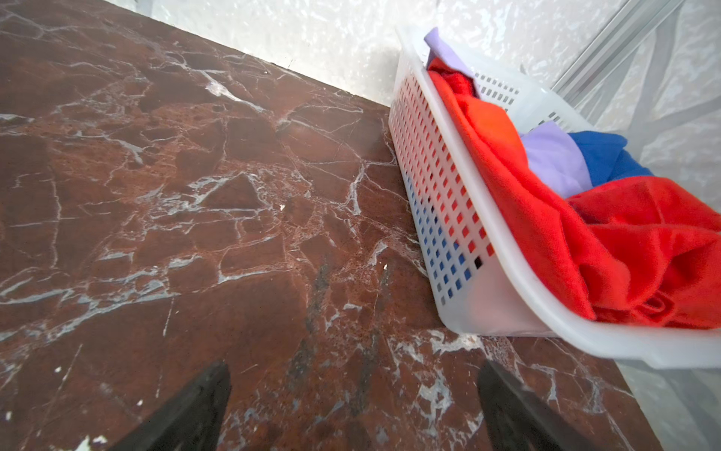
Q1. Tell me the distance from the viewpoint to the point at [601, 152]. (in inches)
A1. 11.4 inches

Q2. camera to the spot at pixel [88, 71] distance pls
(in inches)
A2. 9.2 inches

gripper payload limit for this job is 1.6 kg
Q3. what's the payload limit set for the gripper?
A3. the gripper's payload limit is 1.6 kg.

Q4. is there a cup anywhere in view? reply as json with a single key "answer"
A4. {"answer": "no"}

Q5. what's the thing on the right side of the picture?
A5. a white plastic basket with cloth in it

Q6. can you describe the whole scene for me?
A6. a white plastic basket with holes in its sides sits on a dark reddish-brown marble-look surface, holding red, blue and lavender fabric. the rest of the surface is mostly clear, with a pale mottled background behind it. two dark, blurry gripper fingers poke in at the bottom edge.

